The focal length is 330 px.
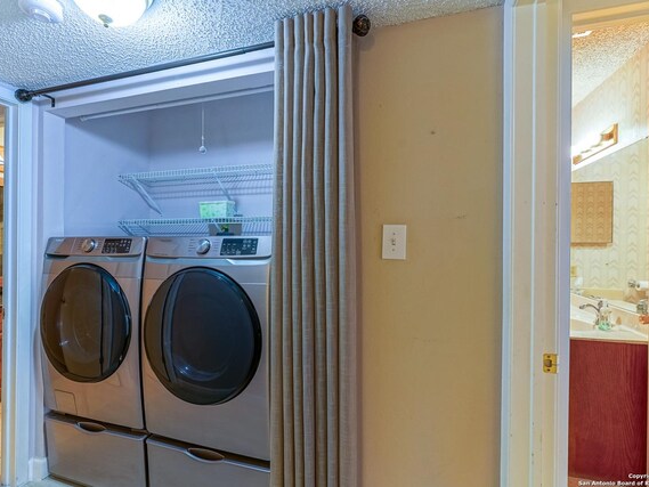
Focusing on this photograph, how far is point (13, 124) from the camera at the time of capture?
170cm

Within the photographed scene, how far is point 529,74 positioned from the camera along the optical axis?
3.61 ft

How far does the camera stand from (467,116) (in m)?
1.21

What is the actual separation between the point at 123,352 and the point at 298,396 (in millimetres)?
918

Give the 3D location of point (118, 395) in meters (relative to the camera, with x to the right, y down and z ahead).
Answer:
(-1.01, 0.74, 1.59)

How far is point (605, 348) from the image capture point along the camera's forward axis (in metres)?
1.84

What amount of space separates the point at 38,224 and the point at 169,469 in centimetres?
144

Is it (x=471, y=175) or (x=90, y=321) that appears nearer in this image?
(x=471, y=175)

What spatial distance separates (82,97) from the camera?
5.48 ft

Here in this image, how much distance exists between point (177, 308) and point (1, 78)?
4.76 ft

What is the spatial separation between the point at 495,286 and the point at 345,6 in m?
1.12

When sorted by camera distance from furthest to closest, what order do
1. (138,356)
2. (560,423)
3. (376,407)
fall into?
(138,356)
(376,407)
(560,423)

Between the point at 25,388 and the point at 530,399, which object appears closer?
the point at 530,399

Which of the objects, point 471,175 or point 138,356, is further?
point 138,356

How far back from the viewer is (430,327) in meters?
1.24

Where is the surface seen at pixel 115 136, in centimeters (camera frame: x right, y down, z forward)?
(-138, -71, 216)

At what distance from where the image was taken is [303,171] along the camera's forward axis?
1235 mm

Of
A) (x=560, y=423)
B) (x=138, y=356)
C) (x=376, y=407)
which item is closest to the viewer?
(x=560, y=423)

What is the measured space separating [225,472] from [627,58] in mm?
3054

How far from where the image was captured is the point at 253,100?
2.12m

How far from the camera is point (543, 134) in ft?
3.57

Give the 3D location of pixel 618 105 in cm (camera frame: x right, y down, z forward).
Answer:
(185, -87, 219)

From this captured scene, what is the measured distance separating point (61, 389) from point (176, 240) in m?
1.06
